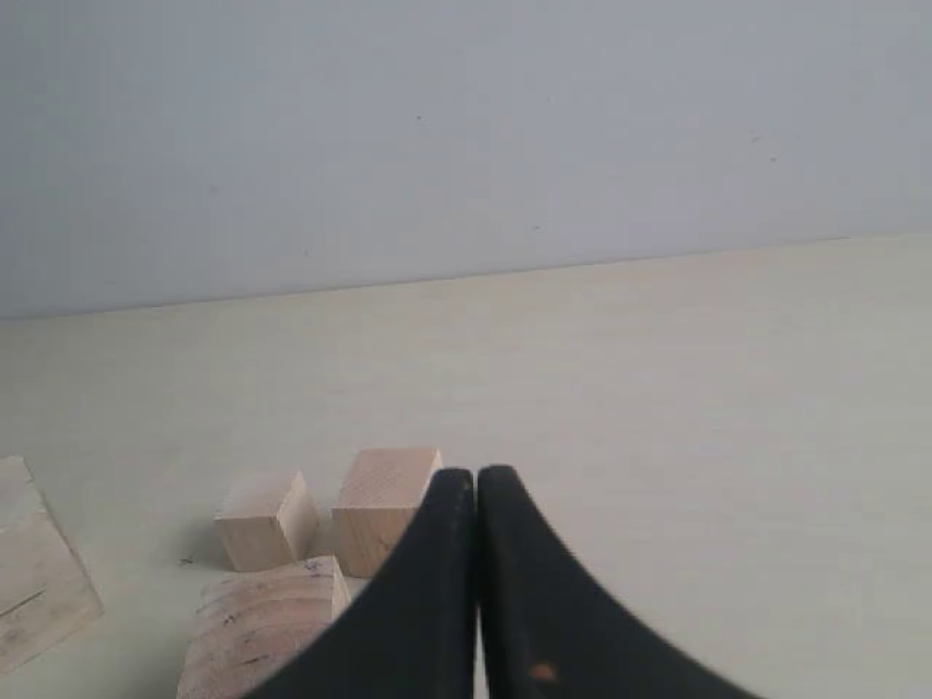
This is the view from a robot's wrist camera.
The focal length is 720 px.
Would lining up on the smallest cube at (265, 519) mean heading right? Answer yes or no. no
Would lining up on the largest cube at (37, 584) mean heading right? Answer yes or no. no
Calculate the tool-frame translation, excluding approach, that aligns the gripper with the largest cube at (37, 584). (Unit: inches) 8 to the left / 7 down
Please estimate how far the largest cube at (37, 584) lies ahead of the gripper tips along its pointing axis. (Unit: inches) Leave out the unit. 8
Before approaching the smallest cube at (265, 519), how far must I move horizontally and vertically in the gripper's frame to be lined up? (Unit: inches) 4 to the left / 6 down
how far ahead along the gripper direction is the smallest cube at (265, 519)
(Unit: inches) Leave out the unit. 9
